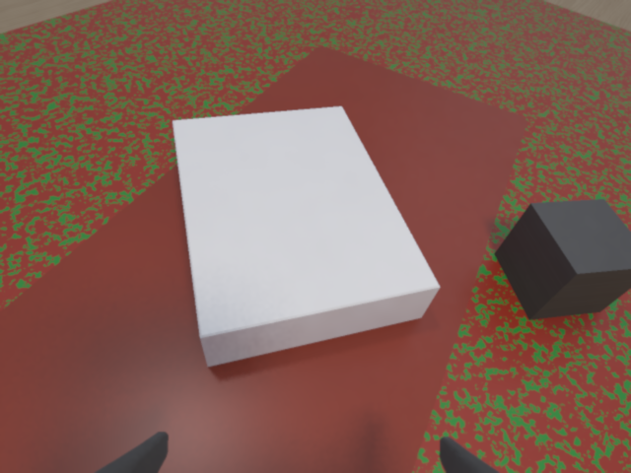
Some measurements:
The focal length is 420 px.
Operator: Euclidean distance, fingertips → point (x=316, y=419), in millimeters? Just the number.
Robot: 60
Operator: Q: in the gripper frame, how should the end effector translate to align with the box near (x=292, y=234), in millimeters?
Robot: left by 7; up by 68
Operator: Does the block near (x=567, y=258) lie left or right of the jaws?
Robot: right
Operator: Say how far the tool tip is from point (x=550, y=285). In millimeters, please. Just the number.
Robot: 157
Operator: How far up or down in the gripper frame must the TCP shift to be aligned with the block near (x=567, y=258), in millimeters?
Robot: up by 56
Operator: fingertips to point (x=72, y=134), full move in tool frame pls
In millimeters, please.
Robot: left by 167; up by 140; forward by 165
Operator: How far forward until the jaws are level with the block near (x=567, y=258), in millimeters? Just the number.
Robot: 71
